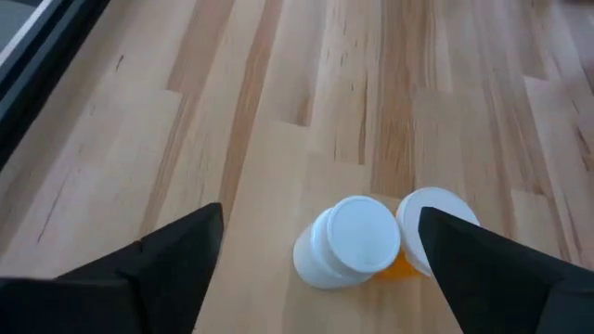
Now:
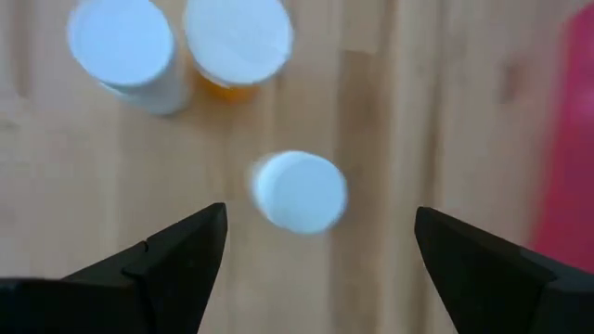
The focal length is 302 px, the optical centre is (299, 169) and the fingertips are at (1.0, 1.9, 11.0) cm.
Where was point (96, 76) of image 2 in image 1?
[340, 260]
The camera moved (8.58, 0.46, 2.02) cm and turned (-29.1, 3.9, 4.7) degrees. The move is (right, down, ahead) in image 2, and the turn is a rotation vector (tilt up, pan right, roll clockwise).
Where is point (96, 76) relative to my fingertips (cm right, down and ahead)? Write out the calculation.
Same point in image 1: (340, 260)
Lens distortion: small
Corrected for the turn = (340, 260) rotated by (29.1, -3.9, -4.7) degrees = (319, 100)
Disparity in x = 319 - 96 = 223 px
Pixels from centre = 319 - 299 = 20 px
Depth = (focal length * move right - pixels from centre * move ahead) / disparity = (302 * 8.58 - 20 * 2.02) / 223 = (2591.16 - 40.4) / 223 = 2550.76 / 223 = 11.4 cm
Right of the camera = (x - centre x) * depth / focal length = (96 - 299) * 11.4 / 302 = -7.7 cm
Down from the camera = (y - centre y) * depth / focal length = (76 - 169) * 11.4 / 302 = -3.5 cm
From the fingertips = (right, down, depth) - fingertips = (-7.7, -3.5, 11.4) - (1.0, 1.9, 11.0) = (-8.7, -5.4, 0.4) cm
Is that point where the fingertips would close? no
